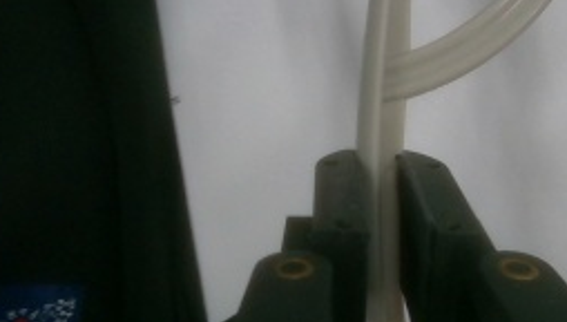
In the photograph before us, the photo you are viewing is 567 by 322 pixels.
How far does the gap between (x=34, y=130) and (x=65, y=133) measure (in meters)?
0.014

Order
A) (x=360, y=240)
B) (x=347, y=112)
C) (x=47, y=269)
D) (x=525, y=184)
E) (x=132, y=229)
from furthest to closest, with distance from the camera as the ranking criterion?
(x=132, y=229) > (x=47, y=269) > (x=347, y=112) > (x=525, y=184) > (x=360, y=240)

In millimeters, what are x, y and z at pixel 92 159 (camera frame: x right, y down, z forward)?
(-96, -1, 258)

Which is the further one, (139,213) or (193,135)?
(139,213)

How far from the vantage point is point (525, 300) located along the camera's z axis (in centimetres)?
5.9

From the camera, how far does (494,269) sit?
66mm

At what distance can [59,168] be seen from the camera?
9.83 inches

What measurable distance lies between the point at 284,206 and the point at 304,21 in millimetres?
68

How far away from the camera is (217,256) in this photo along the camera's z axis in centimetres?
17.3

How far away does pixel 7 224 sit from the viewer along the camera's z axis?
23.3cm

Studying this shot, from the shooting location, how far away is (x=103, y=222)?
0.831ft

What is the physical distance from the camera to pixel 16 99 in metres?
0.255

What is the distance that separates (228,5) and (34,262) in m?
0.147

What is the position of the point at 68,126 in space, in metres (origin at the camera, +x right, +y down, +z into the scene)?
(-0.109, -0.018, 0.259)

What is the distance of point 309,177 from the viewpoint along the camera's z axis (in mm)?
168

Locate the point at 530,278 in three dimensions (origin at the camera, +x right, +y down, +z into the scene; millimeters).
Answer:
(34, 16, 64)

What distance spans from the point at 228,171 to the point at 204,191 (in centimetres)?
1.2

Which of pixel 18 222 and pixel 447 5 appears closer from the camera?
pixel 447 5

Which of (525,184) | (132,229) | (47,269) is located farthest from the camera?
(132,229)

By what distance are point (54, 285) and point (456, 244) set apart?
21.3 centimetres

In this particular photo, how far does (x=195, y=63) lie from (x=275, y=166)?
5.3cm

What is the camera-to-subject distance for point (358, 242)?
0.242 feet

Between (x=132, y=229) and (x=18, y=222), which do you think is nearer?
(x=18, y=222)
